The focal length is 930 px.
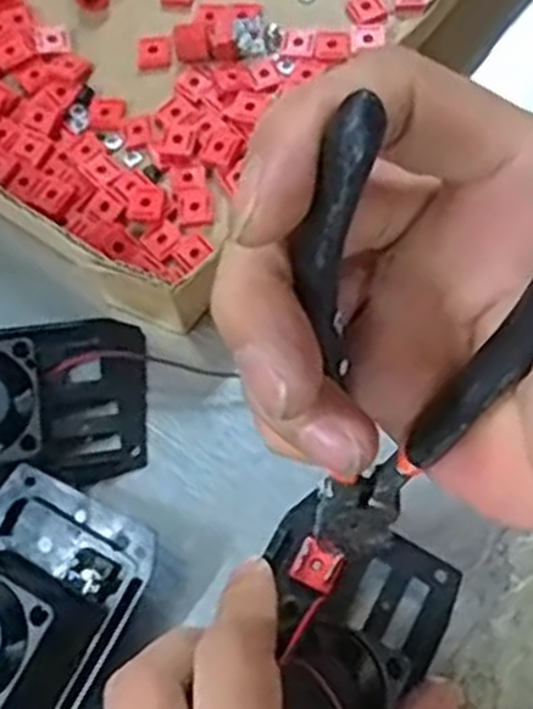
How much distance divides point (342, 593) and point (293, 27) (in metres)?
0.23

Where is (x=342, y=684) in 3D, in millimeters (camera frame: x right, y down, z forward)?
(21, 89, 246)

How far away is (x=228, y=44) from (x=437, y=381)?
203mm

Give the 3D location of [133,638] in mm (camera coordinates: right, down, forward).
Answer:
(-41, 89, 288)

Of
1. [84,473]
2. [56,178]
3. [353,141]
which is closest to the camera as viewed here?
[353,141]

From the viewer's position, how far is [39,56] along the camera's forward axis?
37.9 cm

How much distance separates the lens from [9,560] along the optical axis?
290 millimetres

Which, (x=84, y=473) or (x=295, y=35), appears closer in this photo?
(x=84, y=473)

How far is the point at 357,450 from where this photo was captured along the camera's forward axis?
0.18 m

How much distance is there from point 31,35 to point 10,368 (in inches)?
6.03

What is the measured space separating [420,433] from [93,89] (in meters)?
0.22

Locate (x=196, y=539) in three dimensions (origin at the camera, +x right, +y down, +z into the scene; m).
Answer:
(-0.023, 0.061, 0.305)

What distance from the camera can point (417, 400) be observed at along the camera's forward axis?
220mm

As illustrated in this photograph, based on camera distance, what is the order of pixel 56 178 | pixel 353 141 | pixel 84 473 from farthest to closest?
pixel 56 178 > pixel 84 473 > pixel 353 141

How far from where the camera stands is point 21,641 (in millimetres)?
263

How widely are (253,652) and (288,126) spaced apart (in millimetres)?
134

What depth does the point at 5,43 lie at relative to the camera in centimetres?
38.3

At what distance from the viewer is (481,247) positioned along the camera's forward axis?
186 mm

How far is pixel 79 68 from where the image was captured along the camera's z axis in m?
0.38

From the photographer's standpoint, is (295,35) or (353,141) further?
(295,35)

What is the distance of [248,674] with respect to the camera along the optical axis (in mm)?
220
